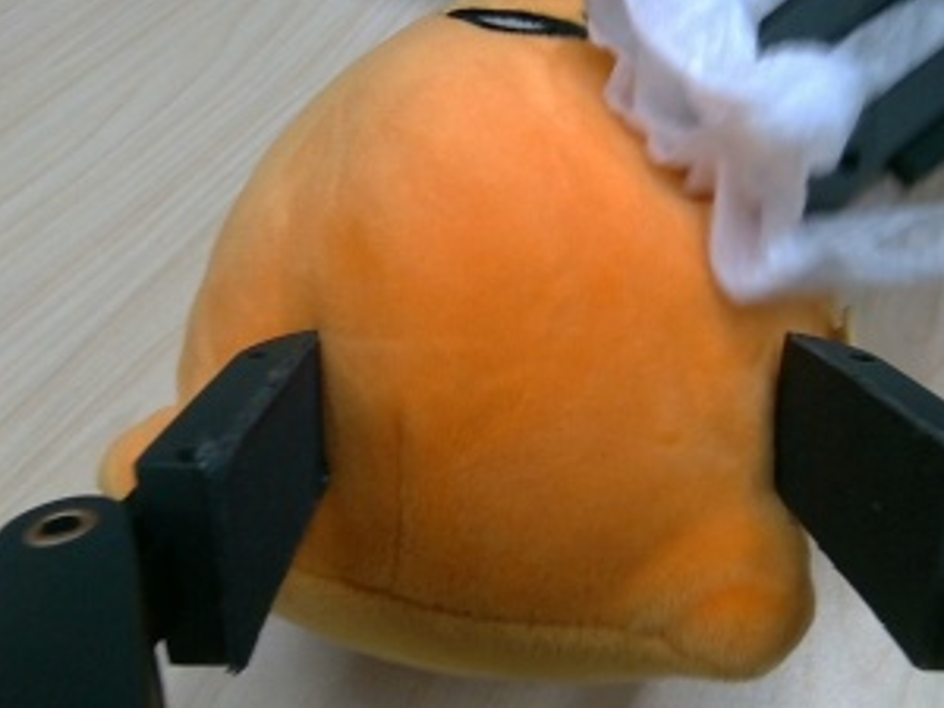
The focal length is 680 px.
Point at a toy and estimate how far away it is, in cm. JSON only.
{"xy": [498, 344], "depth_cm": 8.4}
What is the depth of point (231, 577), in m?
0.065
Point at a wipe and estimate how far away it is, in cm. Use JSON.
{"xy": [766, 143], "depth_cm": 9.5}
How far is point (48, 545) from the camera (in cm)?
5.8
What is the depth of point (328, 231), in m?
0.090
